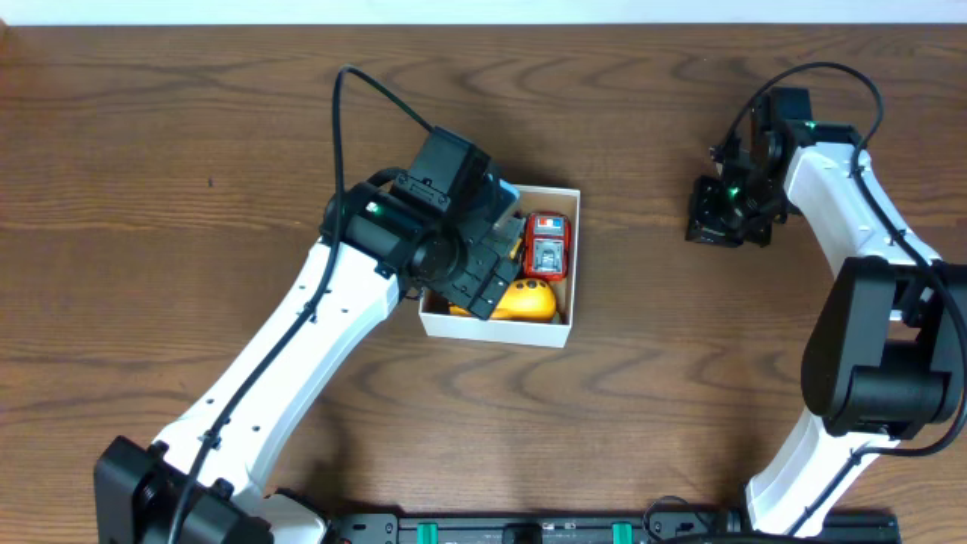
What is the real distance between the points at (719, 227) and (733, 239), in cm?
3.9
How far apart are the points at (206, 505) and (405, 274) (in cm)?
20.0
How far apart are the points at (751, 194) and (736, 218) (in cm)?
4.3
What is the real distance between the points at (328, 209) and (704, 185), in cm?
48.9
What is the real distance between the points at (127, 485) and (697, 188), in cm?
66.5
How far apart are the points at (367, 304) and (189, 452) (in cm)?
14.2
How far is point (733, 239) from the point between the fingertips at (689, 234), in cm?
8.4
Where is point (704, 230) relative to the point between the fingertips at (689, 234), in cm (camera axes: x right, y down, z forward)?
-1.2, 0.0, -9.9
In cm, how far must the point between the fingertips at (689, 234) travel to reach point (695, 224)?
10.2
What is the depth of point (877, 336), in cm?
48.7
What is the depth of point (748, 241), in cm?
81.7
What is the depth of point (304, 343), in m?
0.446
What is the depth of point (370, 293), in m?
0.471
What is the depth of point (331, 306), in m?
0.460
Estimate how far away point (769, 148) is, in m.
0.664
